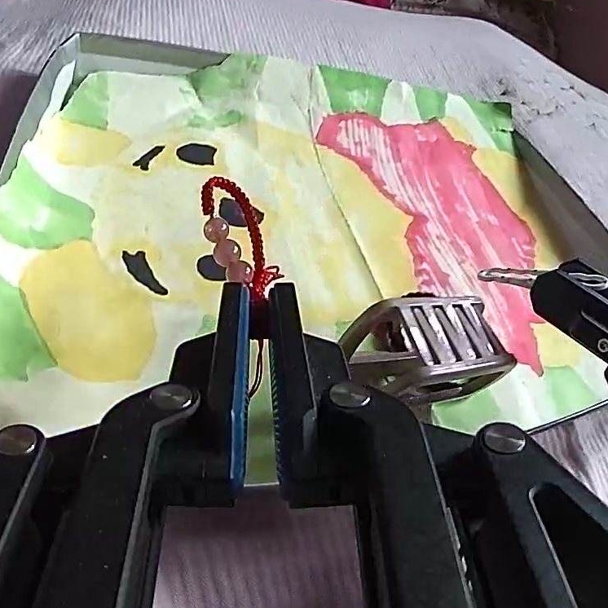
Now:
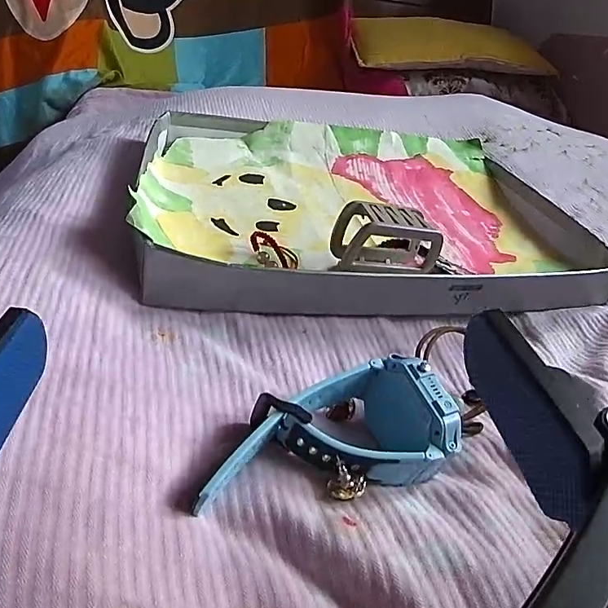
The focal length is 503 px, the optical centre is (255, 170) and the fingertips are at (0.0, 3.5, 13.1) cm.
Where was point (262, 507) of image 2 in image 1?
out of view
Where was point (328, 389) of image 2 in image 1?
out of view
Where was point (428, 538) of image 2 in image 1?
out of view
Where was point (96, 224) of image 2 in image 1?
out of view
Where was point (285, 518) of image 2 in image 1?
out of view
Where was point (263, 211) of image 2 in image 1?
[211, 229]
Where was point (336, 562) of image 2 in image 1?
out of view
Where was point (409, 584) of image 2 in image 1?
out of view
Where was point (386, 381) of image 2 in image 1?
out of view
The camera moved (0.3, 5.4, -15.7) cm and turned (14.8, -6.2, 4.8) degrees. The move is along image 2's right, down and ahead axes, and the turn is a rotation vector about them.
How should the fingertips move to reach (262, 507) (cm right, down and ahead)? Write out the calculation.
In image 1: out of view, so can't triangulate
Depth by eye: about 14.1 cm
Right of the camera: about 0.2 cm
Down from the camera: about 11.3 cm
From the fingertips = (right, down, depth) - fingertips = (0.2, 11.3, 14.1) - (0.0, 3.5, 13.1) = (0.2, 7.8, 1.0) cm
Between the fingers? no
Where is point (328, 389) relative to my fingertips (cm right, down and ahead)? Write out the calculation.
In image 1: out of view, so can't triangulate
Depth by eye: about 18.4 cm
Right of the camera: about 2.9 cm
Down from the camera: about 8.7 cm
From the fingertips = (right, down, depth) - fingertips = (2.9, 8.7, 18.4) - (0.0, 3.5, 13.1) = (2.9, 5.2, 5.3) cm
Between the fingers? no
